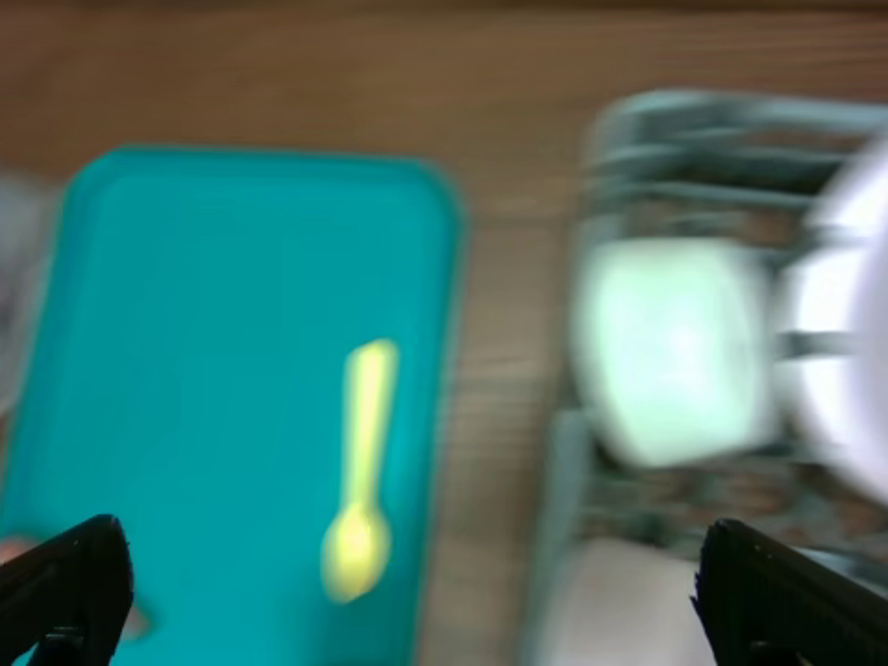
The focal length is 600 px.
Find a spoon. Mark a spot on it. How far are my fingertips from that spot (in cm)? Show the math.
Where the fingertips would meet: pixel (411, 551), depth ≈ 9.5 cm
Spoon: pixel (357, 533), depth ≈ 37.6 cm
Forward = object depth − fingertip depth = 37.6 − 9.5 = 28.1 cm
Right of the fingertips ≈ -3.4 cm
Down from the fingertips ≈ 9.3 cm
Total distance = √(forward² + right² + down²) = √(28.1² + (-3.4)² + 9.3²) = 29.8 cm
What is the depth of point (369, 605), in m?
0.378
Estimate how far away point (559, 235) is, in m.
0.398
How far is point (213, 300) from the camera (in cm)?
43.1
